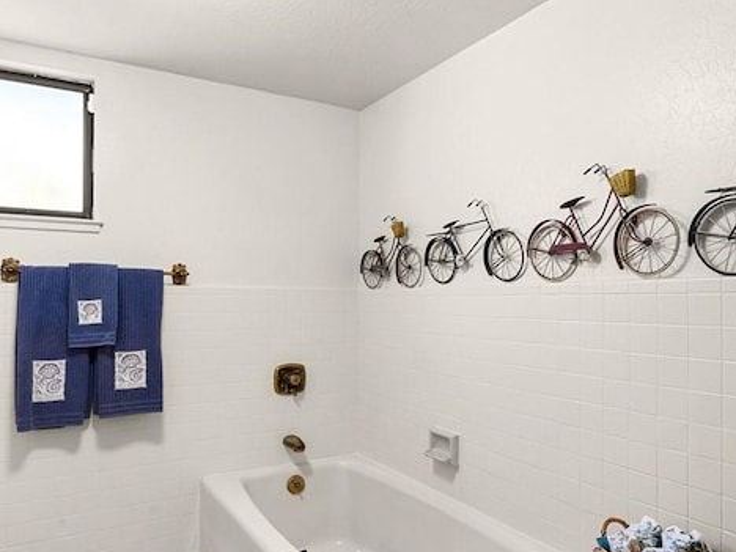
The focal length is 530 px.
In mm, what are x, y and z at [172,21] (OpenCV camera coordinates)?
(-777, -1008, 2150)

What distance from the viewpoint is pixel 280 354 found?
284cm

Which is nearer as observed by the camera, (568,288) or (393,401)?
(568,288)

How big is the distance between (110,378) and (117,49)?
57.4 inches

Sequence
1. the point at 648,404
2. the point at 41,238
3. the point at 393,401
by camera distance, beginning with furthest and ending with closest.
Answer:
the point at 393,401 > the point at 41,238 > the point at 648,404

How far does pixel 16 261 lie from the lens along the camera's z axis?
2.25 m

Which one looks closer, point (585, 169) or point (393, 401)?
point (585, 169)

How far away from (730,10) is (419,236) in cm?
147

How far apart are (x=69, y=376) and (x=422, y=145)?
6.30 feet

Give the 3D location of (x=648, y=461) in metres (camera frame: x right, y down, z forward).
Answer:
(0.85, 0.56, 1.59)

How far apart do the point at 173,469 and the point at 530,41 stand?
245cm

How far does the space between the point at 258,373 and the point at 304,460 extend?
541mm

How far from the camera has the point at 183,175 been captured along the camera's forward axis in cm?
265

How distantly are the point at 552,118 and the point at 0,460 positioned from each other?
2598 millimetres

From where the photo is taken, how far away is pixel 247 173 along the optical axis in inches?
111

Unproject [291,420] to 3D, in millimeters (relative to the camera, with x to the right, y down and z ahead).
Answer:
(-412, 784, 2846)

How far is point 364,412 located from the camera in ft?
9.81

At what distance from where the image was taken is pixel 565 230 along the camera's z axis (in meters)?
1.88

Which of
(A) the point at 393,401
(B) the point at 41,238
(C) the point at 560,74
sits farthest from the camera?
(A) the point at 393,401

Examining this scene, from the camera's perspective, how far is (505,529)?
6.73 ft

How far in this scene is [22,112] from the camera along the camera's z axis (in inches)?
94.4

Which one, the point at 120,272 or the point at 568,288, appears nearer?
the point at 568,288

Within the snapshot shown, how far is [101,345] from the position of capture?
2.33m
